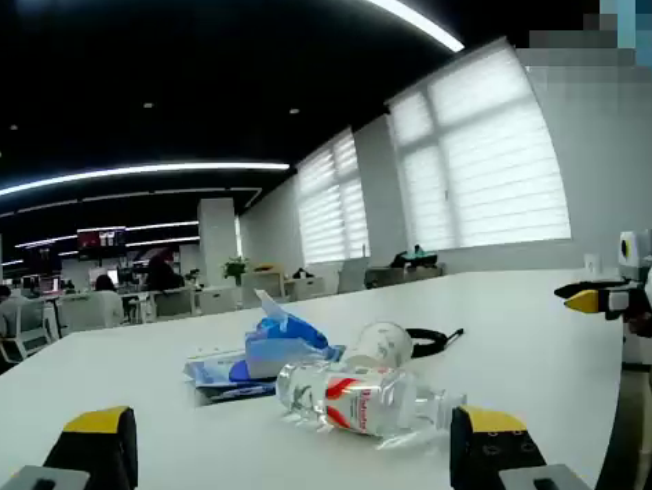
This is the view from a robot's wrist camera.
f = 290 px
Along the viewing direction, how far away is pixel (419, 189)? Approximately 2.9 m.
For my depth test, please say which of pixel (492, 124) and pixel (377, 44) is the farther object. Pixel (377, 44).
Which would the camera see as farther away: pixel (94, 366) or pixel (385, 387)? Pixel (94, 366).
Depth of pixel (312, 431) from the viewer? Approximately 0.2 m.
